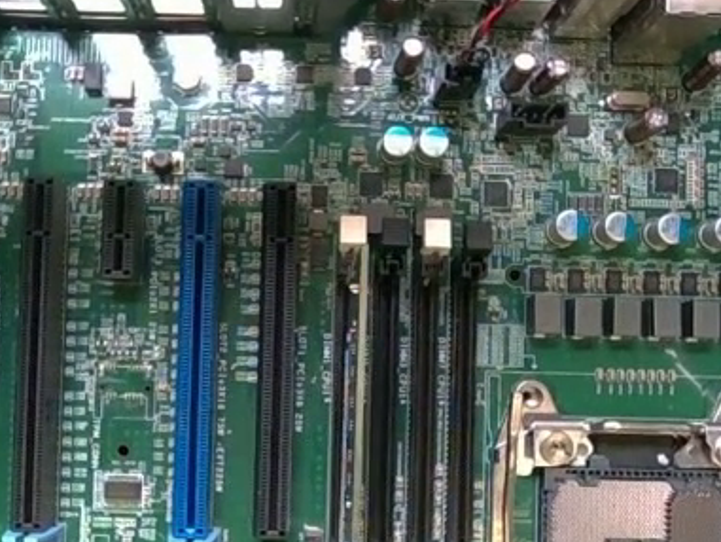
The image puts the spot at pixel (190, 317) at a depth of 19 centimeters.
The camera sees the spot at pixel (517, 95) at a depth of 21 centimeters.
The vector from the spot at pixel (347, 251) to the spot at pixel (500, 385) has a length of 6 centimeters.
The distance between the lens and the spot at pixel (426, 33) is 21 centimeters.
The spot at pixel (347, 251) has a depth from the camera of 18 centimeters.
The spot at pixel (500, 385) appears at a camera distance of 20 centimeters.
